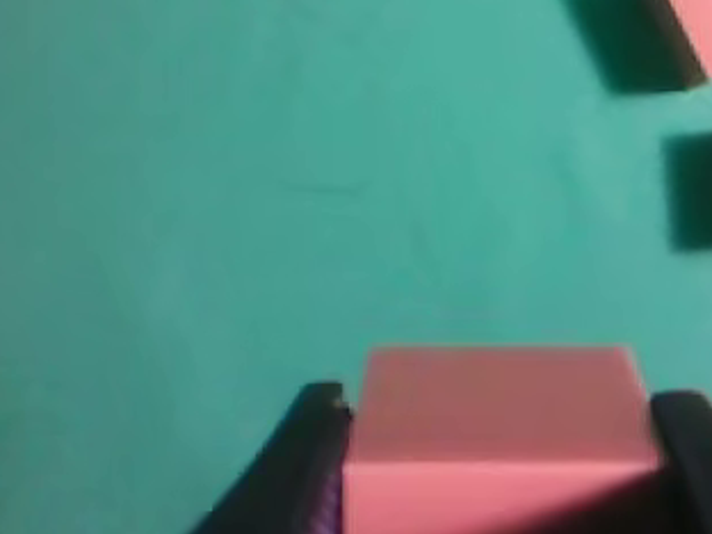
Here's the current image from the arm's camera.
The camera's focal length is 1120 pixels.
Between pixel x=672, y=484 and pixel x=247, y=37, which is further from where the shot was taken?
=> pixel x=247, y=37
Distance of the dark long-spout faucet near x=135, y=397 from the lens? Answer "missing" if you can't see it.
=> missing
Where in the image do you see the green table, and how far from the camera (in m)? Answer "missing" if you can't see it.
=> x=119, y=92, 0.301 metres
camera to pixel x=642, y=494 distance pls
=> Somewhere near 0.099 metres.
